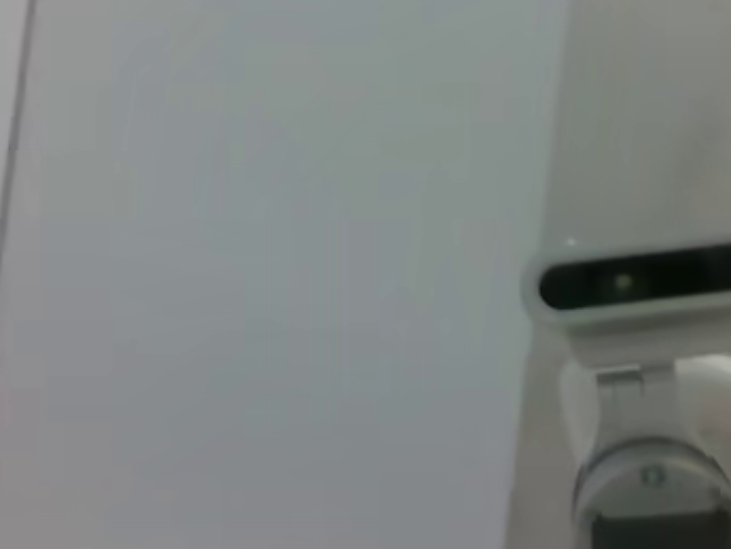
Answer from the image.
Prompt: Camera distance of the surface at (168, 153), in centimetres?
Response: about 95.1 centimetres

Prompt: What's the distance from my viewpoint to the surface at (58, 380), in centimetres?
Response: about 95.1 centimetres

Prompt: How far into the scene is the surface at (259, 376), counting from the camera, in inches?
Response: about 37.4 inches

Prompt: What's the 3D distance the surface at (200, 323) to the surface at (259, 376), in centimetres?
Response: about 5.8 centimetres

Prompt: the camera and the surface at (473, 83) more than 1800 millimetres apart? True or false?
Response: false

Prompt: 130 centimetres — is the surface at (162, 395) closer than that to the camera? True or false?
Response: true

